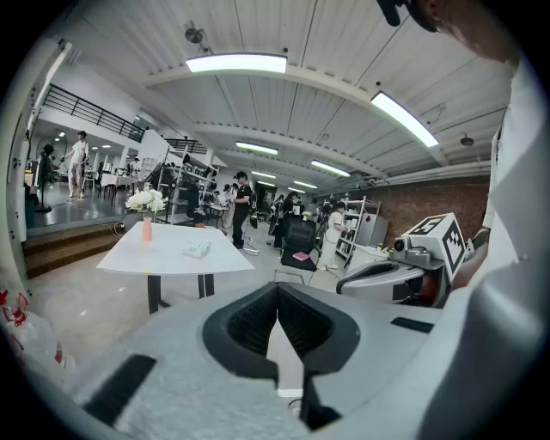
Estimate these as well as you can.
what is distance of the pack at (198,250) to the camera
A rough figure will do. 61 cm
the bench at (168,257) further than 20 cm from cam Yes
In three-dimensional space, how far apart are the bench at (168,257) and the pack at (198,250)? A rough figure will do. 16 cm
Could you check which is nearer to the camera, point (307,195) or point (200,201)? Point (200,201)
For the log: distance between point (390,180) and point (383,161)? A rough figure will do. 51 cm
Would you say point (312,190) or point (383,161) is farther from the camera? Point (312,190)
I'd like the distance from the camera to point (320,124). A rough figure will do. 216 cm
